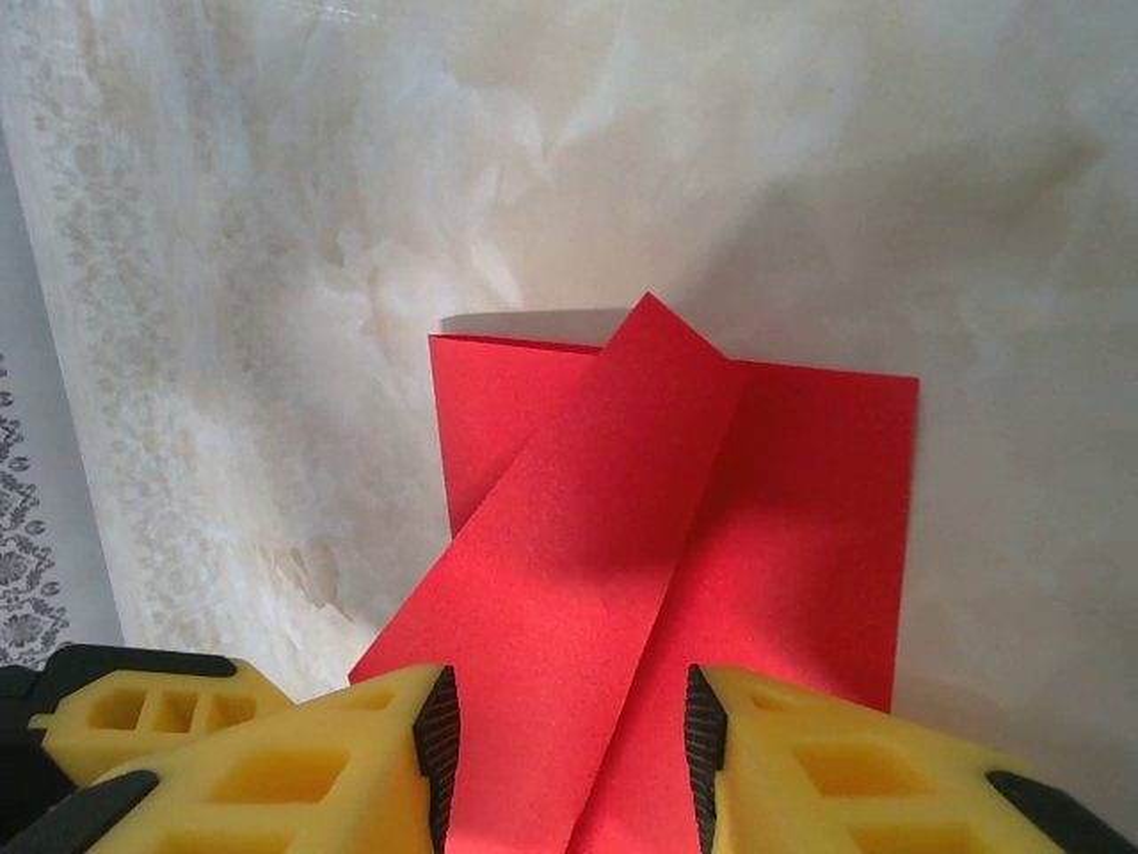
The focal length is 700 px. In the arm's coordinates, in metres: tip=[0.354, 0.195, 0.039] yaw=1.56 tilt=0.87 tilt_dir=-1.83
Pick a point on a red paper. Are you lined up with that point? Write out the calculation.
Red paper: pixel (785, 588)
Going straight down, the gripper lands at: (698, 629)
Gap right in the picture ≈ 0.013 m
Gap up in the picture ≈ 0.012 m
Picture right, in the arm's axes = (cos(yaw), sin(yaw)) = (cos(1.56), sin(1.56)) = (0.011, 1.000)
Picture up, in the arm's axes = (-sin(yaw), cos(yaw)) = (-1.000, 0.011)
Move = gap right · picture right + gap up · picture up = 0.013 · (0.011, 1.000) + 0.012 · (-1.000, 0.011) = (-0.012, 0.013) m
Target = tip + move = (0.354, 0.195) + (-0.012, 0.013) = (0.342, 0.208) m
Distance to move = √((-0.012)² + 0.013²) = 0.018 m
Lined up (within 0.02 m)? 0.018 < 0.02, so yes
